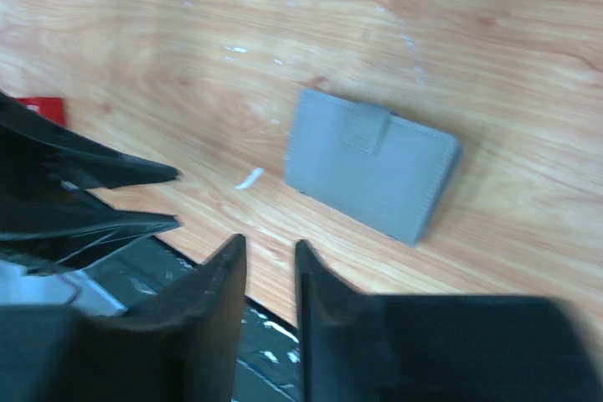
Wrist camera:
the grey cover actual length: 4.1 inches
